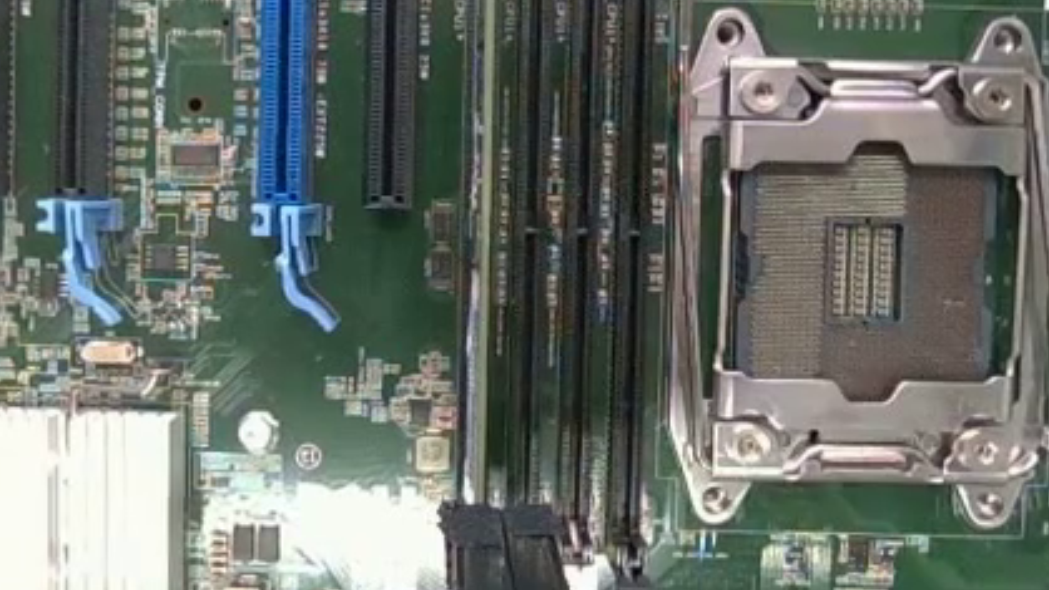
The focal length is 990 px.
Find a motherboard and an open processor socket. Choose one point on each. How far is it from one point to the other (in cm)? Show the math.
Motherboard: pixel (209, 64), depth ≈ 20.0 cm
Open processor socket: pixel (879, 272), depth ≈ 19.7 cm
Offset in the image plane ≈ 14.1 cm
Depth offset = 20.0 - 19.7 = 0.3 cm
Total distance = √(offset in the image plane² + depth offset²) = √(14.1² + 0.3²) = 14.1 cm
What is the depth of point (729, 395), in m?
0.196
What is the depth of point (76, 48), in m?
0.194
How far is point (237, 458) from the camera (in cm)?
20.1
